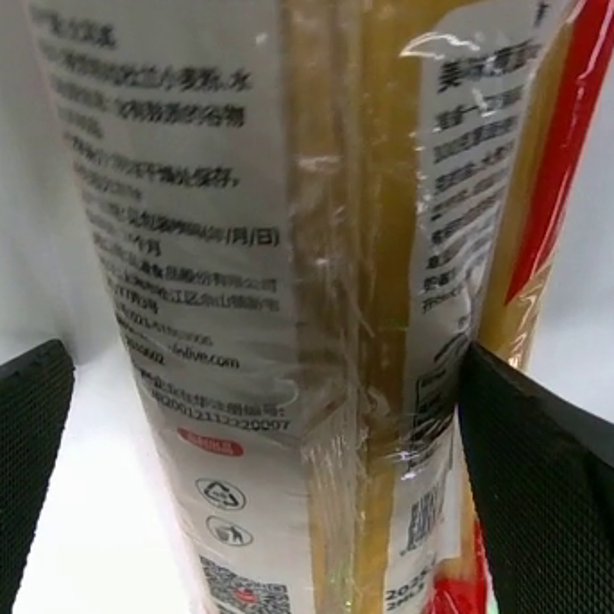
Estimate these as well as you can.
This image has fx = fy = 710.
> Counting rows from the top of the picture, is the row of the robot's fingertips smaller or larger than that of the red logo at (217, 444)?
The row number is smaller for the robot's fingertips.
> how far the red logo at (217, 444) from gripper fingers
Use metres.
0.027 m in a straight line.
